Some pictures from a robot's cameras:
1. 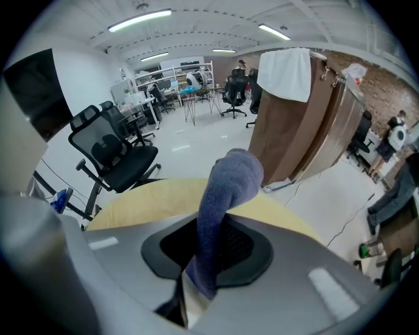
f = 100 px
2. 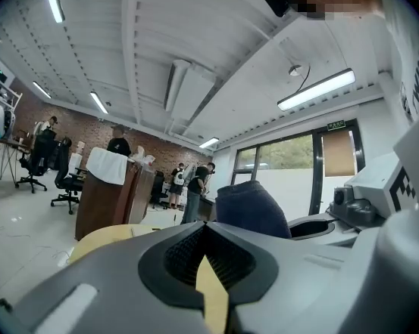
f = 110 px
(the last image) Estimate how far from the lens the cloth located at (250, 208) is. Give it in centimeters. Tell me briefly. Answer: 12.1cm, roughly.
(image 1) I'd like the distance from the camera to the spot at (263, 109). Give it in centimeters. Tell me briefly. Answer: Looks like 55.1cm.
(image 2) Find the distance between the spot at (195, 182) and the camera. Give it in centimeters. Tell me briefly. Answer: 222.2cm from the camera.
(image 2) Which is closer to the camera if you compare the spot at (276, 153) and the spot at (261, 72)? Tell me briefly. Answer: Looks like the spot at (261, 72).
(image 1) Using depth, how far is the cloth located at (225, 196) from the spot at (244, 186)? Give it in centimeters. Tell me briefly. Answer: The distance is about 2.5cm.
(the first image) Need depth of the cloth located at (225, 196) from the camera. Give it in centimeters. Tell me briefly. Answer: Depth: 8.3cm.
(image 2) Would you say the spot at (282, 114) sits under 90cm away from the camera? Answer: no
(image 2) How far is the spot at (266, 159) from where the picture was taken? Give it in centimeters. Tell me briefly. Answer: Its depth is about 306.8cm.
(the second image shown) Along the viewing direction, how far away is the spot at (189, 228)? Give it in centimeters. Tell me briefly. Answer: Approximately 9.2cm.
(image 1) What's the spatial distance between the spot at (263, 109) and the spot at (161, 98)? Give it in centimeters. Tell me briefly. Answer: It comes to 366.3cm.
